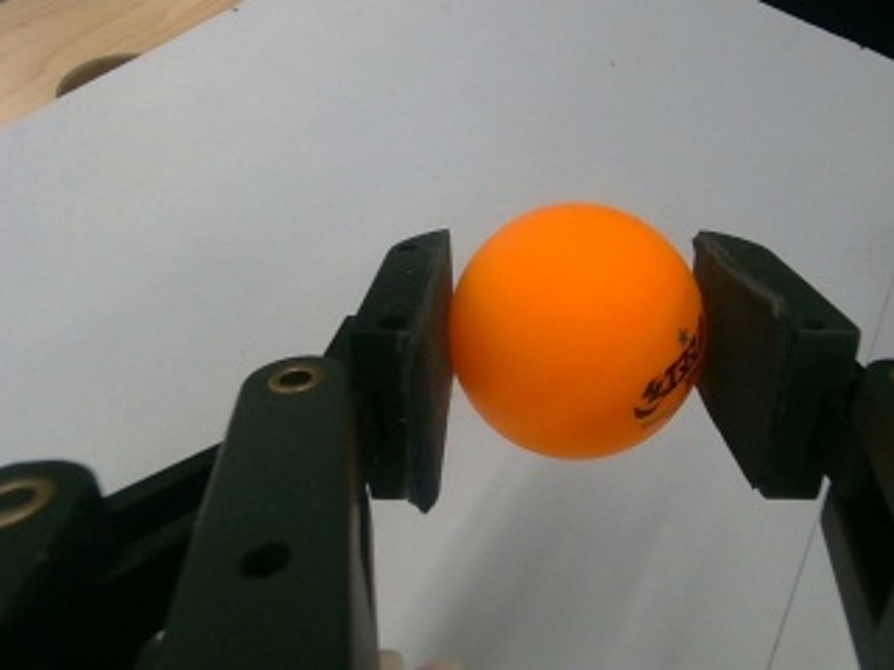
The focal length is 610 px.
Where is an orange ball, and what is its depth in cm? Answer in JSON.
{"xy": [574, 330], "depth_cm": 7.8}
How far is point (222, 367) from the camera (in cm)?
17.6
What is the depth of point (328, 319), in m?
0.190
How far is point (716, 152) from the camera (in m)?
0.263
